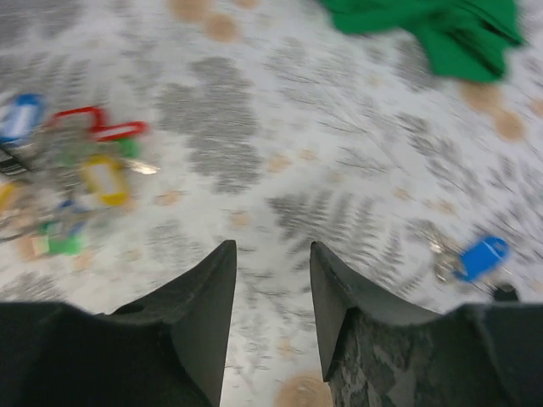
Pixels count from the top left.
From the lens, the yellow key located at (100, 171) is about 10 in away.
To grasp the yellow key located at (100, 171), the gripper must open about 1 in.
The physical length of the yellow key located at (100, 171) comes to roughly 2 in.
